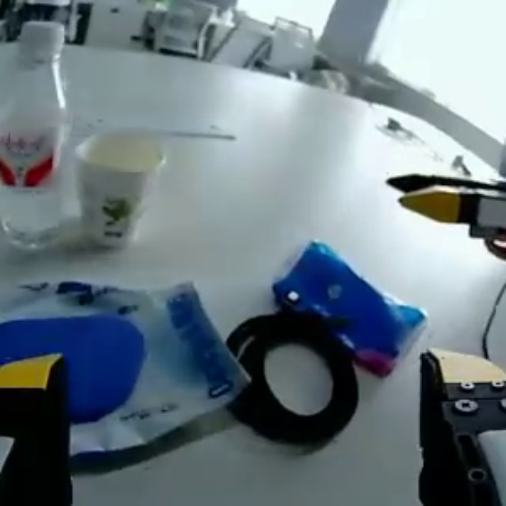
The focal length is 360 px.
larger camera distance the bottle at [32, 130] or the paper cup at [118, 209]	paper cup
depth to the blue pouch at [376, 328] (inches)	11.0
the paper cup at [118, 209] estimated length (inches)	3.8
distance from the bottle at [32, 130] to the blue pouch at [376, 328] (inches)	12.1
